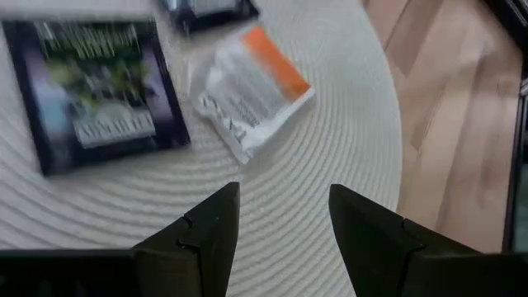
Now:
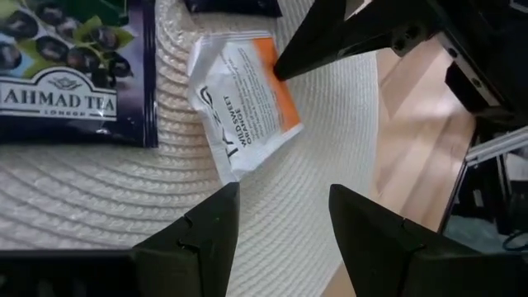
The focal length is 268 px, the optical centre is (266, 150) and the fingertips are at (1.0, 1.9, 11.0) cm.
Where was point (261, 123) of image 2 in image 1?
[264, 104]
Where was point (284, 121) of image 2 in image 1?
[289, 93]
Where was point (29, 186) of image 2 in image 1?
[112, 193]
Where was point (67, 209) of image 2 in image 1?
[141, 207]
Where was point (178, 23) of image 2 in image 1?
[180, 47]
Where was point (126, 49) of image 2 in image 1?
[148, 77]
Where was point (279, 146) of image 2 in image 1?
[290, 115]
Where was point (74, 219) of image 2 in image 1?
[148, 212]
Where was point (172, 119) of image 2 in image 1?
[197, 121]
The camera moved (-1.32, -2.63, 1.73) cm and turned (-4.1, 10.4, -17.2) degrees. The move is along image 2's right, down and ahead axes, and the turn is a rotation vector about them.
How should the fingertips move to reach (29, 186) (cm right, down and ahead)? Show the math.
In image 1: (112, 193)
Lens distortion: small
Corrected for the turn = (112, 193) rotated by (4.1, -10.4, 17.2) degrees = (36, 117)
Parallax in y = 117 - 186 = -69 px
Pixels from centre = 117 - 150 = -33 px
Depth = (focal length * move down - pixels from centre * move ahead) / parallax = (268 * (-2.63) - (-33) * 1.73) / (-69) = (-704.84 - (-57.09)) / (-69) = -647.75 / (-69) = 9.4 cm
Right of the camera = (x - centre x) * depth / focal length = (29 - 266) * 9.4 / 268 = -8.3 cm
Down from the camera = (y - centre y) * depth / focal length = (186 - 150) * 9.4 / 268 = 1.3 cm
From the fingertips = (right, down, depth) - fingertips = (-8.3, 1.3, 9.4) - (1.0, 1.9, 11.0) = (-9.3, -0.6, -1.6) cm
Between the fingers? no
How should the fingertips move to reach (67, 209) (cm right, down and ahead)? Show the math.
In image 1: (141, 207)
Lens distortion: small
Corrected for the turn = (141, 207) rotated by (4.1, -10.4, 17.2) degrees = (67, 142)
Parallax in y = 142 - 209 = -67 px
Pixels from centre = 142 - 150 = -8 px
Depth = (focal length * move down - pixels from centre * move ahead) / parallax = (268 * (-2.63) - (-8) * 1.73) / (-67) = (-704.84 - (-13.84)) / (-67) = -691 / (-67) = 10.3 cm
Right of the camera ≈ -7.8 cm
Down from the camera ≈ 2.3 cm
From the fingertips = (right, down, depth) - fingertips = (-7.8, 2.3, 10.3) - (1.0, 1.9, 11.0) = (-8.8, 0.4, -0.7) cm
Between the fingers? no
